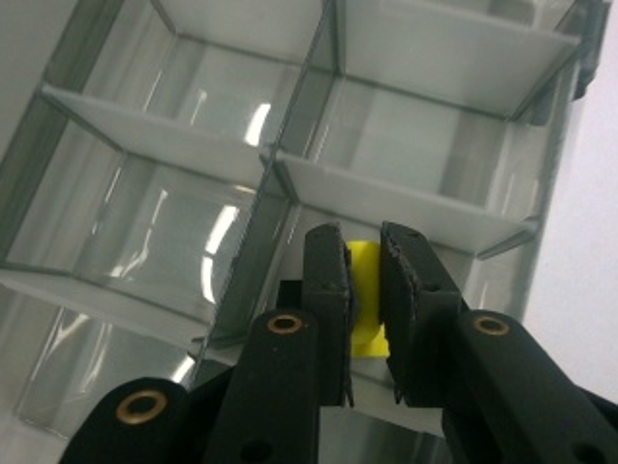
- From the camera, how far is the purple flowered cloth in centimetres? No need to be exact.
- I can't spot any purple flowered cloth.
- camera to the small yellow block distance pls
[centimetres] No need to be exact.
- 10 centimetres
